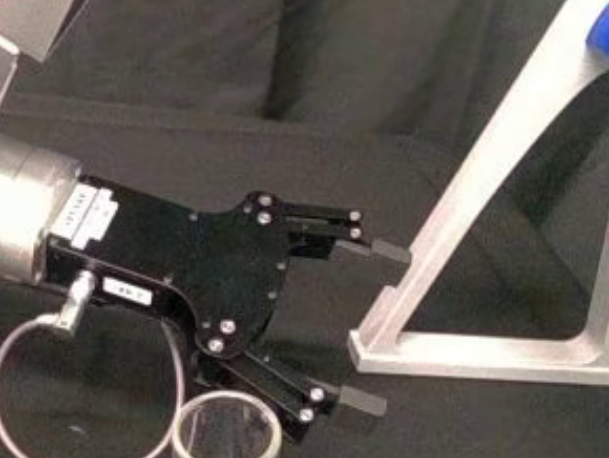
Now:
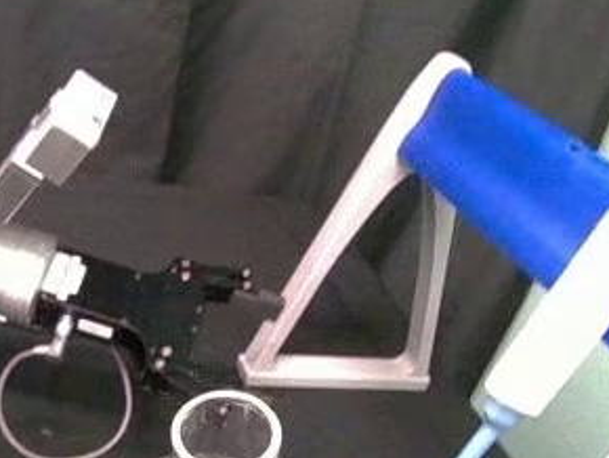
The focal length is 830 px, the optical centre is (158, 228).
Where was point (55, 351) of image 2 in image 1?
[65, 322]
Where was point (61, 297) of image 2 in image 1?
[79, 244]
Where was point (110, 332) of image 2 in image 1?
[149, 297]
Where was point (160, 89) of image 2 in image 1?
[263, 0]
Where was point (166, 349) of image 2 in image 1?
[227, 323]
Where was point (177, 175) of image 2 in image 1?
[284, 110]
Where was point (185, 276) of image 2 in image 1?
[263, 218]
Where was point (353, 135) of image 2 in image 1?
[510, 55]
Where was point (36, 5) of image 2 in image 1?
out of view
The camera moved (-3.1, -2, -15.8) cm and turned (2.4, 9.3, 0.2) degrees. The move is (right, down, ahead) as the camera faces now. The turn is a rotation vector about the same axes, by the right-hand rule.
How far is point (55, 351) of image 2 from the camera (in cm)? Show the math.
Same point in image 1: (65, 322)
Lens distortion: small
With the camera's turn undone = (65, 322) rotated by (-2.4, -9.3, -0.2) degrees = (-76, 362)
Parallax in x = -76 − 55 = -131 px
Pixels from centre = -76 − 158 = -234 px
Depth = (focal length × move right − pixels from centre × move ahead) / parallax = (830 × (-3.1) − (-234) × (-15.8)) / (-131) = (-2573 − 3697.2) / (-131) = -6270.2 / (-131) = 47.9 cm
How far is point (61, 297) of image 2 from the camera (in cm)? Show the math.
Same point in image 1: (79, 244)
Lens distortion: small
With the camera's turn undone = (79, 244) rotated by (-2.4, -9.3, -0.2) degrees = (-60, 280)
Parallax in x = -60 − 61 = -121 px
Pixels from centre = -60 − 158 = -218 px
Depth = (focal length × move right − pixels from centre × move ahead) / parallax = (830 × (-3.1) − (-218) × (-15.8)) / (-121) = (-2573 − 3444.4) / (-121) = -6017.4 / (-121) = 49.7 cm
